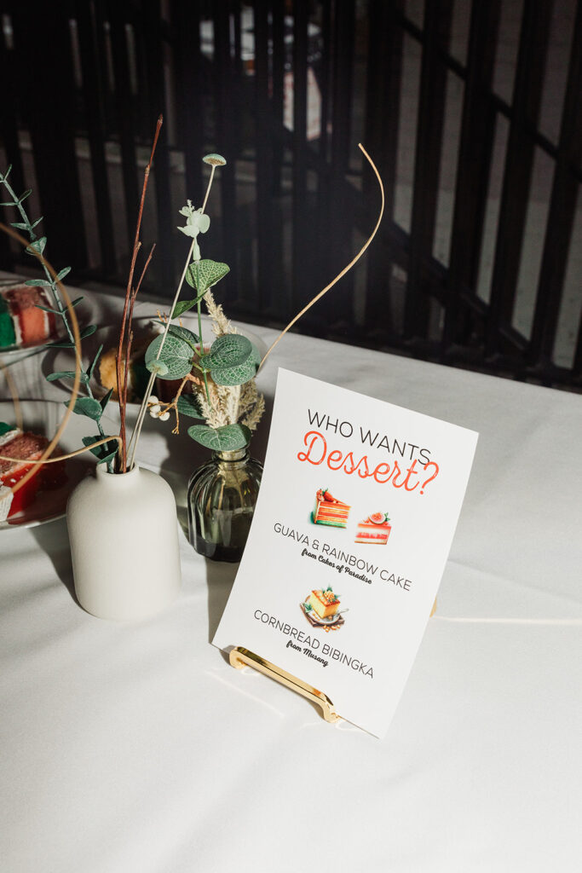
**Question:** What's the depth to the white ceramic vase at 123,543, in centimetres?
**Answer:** 65.5

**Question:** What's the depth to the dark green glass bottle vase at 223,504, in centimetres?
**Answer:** 73.1

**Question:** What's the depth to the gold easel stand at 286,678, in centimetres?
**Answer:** 65.2

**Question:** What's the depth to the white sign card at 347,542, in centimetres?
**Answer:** 63.5

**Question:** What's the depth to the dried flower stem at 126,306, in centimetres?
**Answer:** 59.2

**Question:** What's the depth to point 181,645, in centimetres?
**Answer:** 68.2

